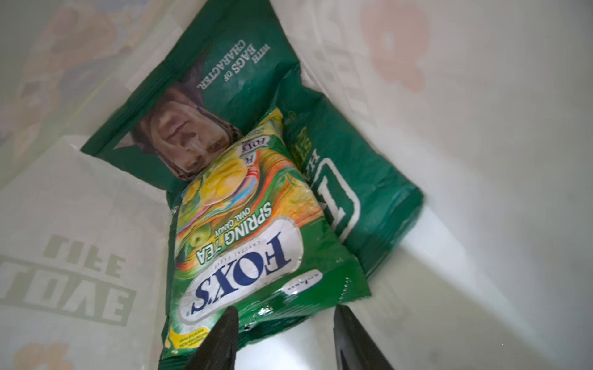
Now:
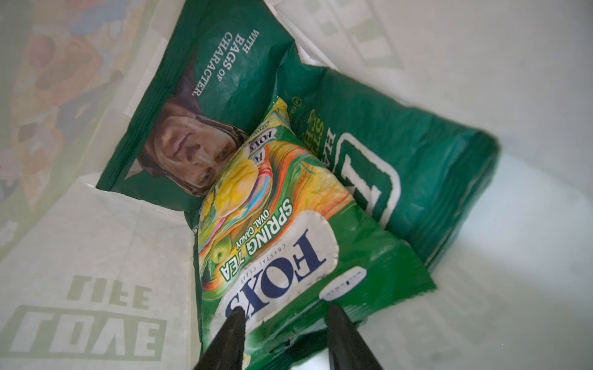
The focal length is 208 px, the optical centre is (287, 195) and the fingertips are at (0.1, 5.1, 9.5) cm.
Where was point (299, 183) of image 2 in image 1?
[281, 191]
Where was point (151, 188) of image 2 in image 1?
[138, 162]
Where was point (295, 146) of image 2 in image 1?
[283, 157]
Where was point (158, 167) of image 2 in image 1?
[150, 145]
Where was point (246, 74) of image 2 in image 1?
[251, 81]
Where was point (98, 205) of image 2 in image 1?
[80, 168]
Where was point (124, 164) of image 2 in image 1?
[114, 134]
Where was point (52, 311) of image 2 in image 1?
[28, 265]
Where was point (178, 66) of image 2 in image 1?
[188, 57]
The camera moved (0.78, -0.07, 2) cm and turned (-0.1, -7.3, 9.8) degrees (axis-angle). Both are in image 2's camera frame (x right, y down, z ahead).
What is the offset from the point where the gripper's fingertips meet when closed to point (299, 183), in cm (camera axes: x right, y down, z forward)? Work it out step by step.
In image 1: (281, 191)
Lens distortion: small
Without the rotation = (281, 191) rotated by (0.1, 7.3, -9.8) degrees = (307, 189)
Shift in x = 307 - 299 = 8 px, too small to triangulate
Depth ≈ 12.4 cm
Right of the camera = (x - centre x) · depth / focal length = (299 - 287) · 12.4 / 208 = 0.7 cm
Down from the camera = (y - centre y) · depth / focal length = (183 - 195) · 12.4 / 208 = -0.7 cm
Offset = (right, down, depth) - fingertips = (0.7, -0.7, 12.4) - (0.1, 5.1, 9.5) = (0.6, -5.8, 2.9) cm
Would closing now pinch that exact spot? no
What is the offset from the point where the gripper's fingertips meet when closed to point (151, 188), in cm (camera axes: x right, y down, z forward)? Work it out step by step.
In image 1: (138, 162)
Lens distortion: small
Without the rotation = (138, 162) rotated by (0.1, 7.3, -9.8) degrees = (172, 186)
Shift in x = 172 - 151 = 21 px
Pixels from centre = 172 - 287 = -115 px
Depth = (focal length · move right - pixels from centre · move ahead) / shift = (208 · 0.78 - (-115) · 2) / 21 = (162.24 - (-230)) / 21 = 392.24 / 21 = 18.7 cm
Right of the camera = (x - centre x) · depth / focal length = (151 - 287) · 18.7 / 208 = -12.2 cm
Down from the camera = (y - centre y) · depth / focal length = (188 - 195) · 18.7 / 208 = -0.6 cm
Offset = (right, down, depth) - fingertips = (-12.2, -0.6, 18.7) - (0.1, 5.1, 9.5) = (-12.3, -5.7, 9.2) cm
Would closing now pinch that exact spot? no
